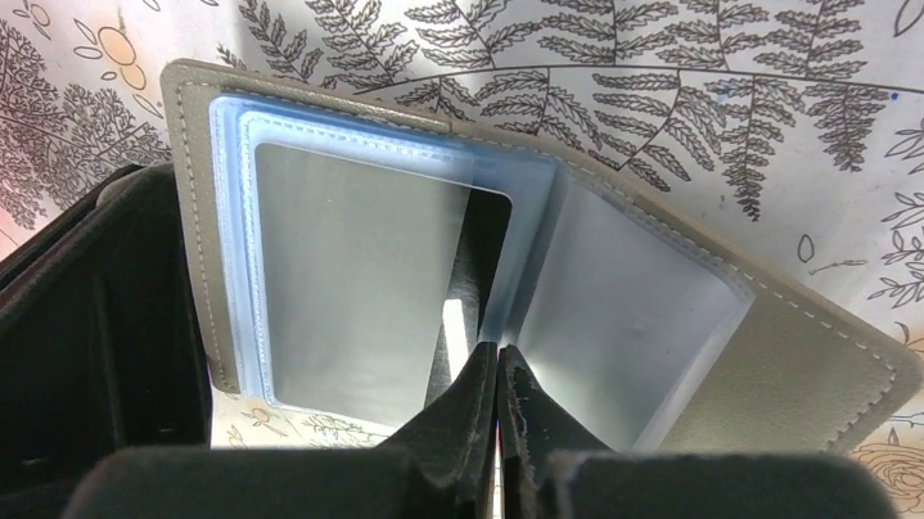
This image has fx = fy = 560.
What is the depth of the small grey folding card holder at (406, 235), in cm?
12.6
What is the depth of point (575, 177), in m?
0.116
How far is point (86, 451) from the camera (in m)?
0.139
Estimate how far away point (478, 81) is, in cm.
11.7
